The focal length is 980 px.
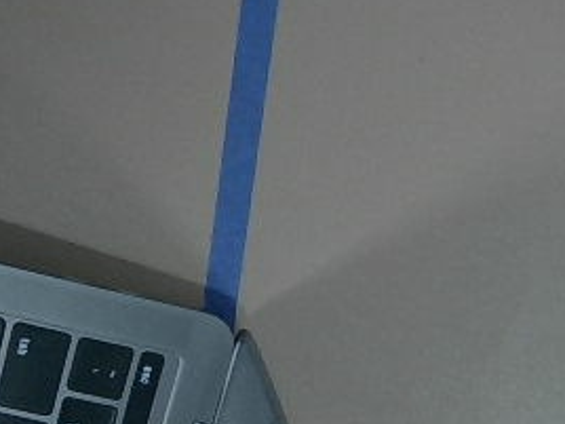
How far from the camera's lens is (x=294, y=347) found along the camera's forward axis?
292 mm

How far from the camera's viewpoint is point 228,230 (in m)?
0.284

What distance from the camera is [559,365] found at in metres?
0.298

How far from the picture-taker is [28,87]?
0.273 meters

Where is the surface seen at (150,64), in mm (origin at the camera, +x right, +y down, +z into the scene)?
(-36, -40, 273)

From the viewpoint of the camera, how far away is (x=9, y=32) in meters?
0.269

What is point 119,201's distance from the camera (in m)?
0.280

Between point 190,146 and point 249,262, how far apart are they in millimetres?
38

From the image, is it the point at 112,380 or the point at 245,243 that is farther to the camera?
the point at 245,243

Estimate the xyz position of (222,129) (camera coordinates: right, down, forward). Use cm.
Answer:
(-1.7, -2.3, 27.8)

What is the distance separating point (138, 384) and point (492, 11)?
140 mm

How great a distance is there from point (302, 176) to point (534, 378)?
96 millimetres

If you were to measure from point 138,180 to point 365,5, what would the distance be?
7.9 centimetres

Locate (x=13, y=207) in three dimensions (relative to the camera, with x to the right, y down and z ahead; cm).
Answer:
(-7.7, -0.1, 27.9)

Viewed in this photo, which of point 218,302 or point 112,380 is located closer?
point 112,380

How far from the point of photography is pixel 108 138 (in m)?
0.277

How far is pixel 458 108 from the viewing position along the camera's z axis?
0.280 m

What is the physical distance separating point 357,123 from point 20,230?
0.331 ft

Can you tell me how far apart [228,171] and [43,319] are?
0.067m

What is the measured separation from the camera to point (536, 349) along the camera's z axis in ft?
0.971
